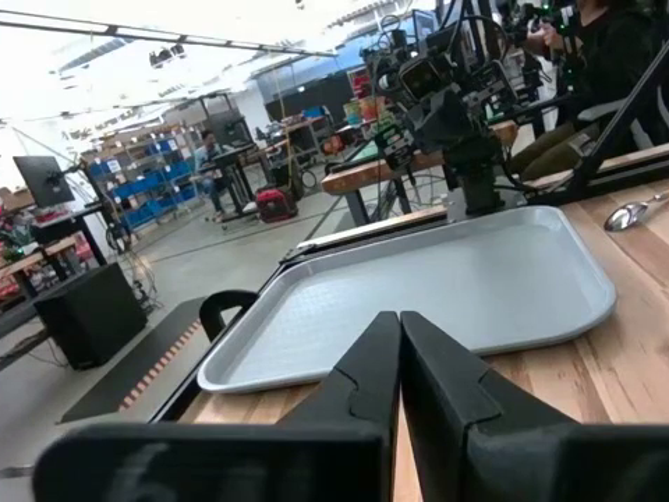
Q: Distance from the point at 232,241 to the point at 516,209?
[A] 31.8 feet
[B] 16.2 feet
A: B
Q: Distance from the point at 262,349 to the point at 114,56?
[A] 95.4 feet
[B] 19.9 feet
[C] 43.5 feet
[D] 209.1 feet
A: B
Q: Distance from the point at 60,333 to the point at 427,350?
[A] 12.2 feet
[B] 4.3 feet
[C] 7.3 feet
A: A
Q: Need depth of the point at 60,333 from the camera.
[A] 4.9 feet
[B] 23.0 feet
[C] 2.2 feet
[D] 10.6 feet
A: D
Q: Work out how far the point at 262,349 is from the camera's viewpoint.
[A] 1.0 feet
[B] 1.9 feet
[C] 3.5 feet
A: B
